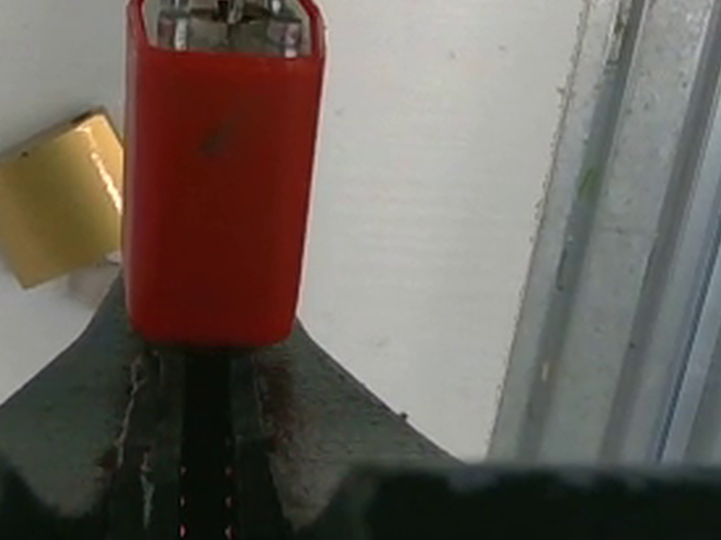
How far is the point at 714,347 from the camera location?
0.376 m

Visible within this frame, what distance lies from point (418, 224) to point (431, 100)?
40 mm

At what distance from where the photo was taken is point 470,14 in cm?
31.3

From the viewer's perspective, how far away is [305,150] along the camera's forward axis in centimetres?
9.7

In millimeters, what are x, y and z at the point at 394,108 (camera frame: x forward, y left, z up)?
(319, -10, 50)

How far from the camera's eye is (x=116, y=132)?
0.984 ft

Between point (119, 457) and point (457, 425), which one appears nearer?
point (119, 457)

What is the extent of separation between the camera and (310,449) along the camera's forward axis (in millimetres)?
80

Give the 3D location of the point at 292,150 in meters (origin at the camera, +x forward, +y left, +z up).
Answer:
(0.096, 0.006, 0.011)

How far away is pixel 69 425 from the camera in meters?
0.083

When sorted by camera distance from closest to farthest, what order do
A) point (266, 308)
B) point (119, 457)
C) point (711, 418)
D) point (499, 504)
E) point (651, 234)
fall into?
point (499, 504) < point (119, 457) < point (266, 308) < point (651, 234) < point (711, 418)

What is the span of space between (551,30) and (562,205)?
2.29 inches

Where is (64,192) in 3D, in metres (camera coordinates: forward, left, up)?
(0.293, 0.087, 0.022)

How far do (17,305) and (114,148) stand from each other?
0.211 feet

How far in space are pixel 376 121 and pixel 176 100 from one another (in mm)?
231

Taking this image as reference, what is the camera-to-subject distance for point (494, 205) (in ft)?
1.107

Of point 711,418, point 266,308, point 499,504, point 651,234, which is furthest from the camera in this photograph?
point 711,418

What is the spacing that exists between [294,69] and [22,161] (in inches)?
8.51

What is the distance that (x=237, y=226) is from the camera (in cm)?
9.7

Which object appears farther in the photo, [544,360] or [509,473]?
[544,360]

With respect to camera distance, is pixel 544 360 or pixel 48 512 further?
pixel 544 360

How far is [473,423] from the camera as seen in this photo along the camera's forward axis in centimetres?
36.6

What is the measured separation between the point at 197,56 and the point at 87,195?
215mm
